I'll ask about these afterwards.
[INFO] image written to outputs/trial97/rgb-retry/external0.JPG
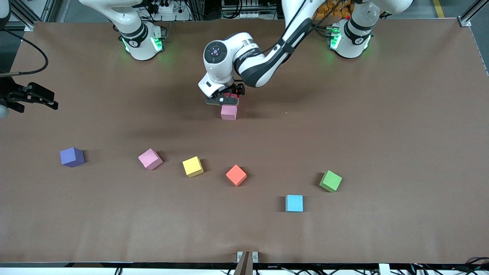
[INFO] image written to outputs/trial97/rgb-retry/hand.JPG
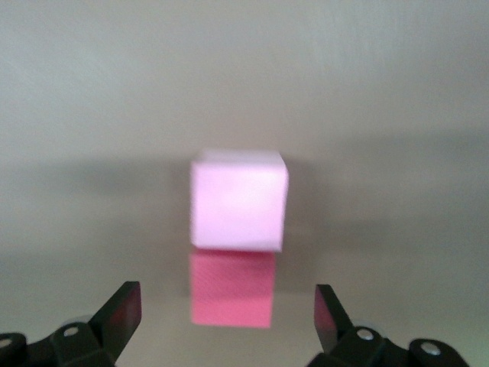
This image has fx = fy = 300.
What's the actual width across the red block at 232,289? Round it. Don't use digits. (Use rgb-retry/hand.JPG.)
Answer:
Six centimetres
